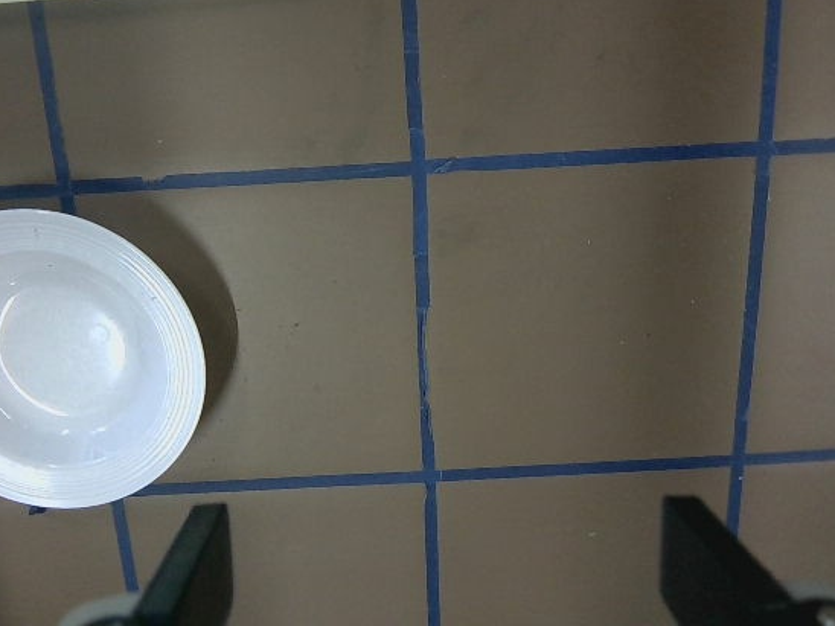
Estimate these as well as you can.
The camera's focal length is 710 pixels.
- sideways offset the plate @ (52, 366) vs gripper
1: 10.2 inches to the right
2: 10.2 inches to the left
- 2
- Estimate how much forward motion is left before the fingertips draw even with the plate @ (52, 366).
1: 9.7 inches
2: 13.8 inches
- 2
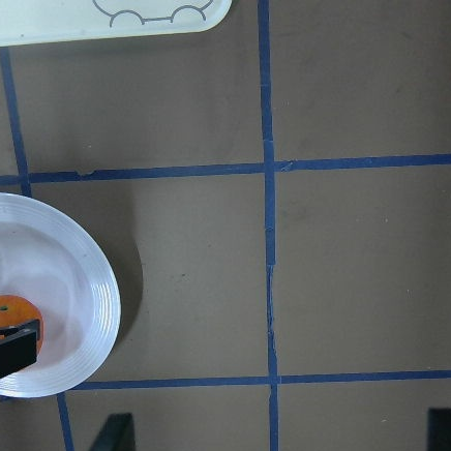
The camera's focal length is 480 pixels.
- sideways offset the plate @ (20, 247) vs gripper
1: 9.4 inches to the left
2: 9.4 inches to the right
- 1
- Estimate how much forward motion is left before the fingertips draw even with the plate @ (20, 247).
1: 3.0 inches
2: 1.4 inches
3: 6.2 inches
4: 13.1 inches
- 4
